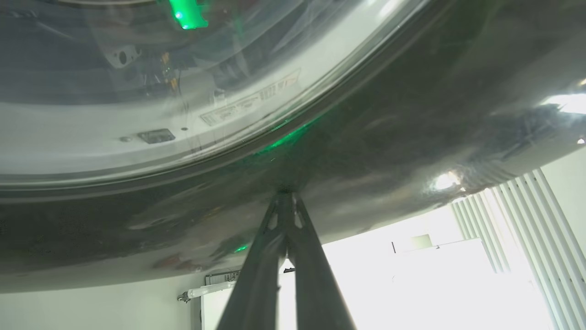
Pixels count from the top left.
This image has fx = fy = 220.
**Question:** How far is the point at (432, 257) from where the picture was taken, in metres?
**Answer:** 1.32 m

